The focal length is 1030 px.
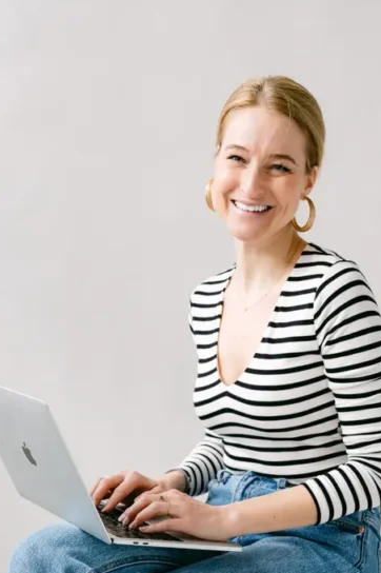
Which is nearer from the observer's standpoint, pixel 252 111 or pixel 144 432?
pixel 252 111

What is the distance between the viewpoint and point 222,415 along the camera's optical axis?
1568mm

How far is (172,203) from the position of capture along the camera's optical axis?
2.43m

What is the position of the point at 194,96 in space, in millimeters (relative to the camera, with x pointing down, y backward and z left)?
(-436, -2417, -10)

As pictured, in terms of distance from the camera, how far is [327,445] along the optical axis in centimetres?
151

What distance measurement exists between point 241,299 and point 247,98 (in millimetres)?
316

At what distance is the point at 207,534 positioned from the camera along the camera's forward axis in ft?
4.34

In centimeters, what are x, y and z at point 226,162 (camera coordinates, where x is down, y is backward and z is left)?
(-19, -162, -6)

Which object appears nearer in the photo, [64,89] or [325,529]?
[325,529]

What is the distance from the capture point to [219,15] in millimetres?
2405

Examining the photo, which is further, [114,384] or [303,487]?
[114,384]

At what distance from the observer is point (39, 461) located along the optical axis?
4.22 feet

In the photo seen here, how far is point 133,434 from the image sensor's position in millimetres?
2452

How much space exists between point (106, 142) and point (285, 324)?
3.43 feet

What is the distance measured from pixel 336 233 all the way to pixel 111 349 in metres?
0.60

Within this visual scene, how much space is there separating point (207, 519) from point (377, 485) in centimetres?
25

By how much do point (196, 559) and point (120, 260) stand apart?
3.66ft

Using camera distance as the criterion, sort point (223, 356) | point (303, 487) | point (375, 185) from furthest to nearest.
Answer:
point (375, 185)
point (223, 356)
point (303, 487)

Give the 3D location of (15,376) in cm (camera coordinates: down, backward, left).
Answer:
(21, -245, 41)

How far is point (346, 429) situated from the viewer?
4.77ft

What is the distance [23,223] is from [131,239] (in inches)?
9.9

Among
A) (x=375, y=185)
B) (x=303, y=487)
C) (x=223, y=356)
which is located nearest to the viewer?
(x=303, y=487)

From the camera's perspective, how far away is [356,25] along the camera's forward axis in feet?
7.85
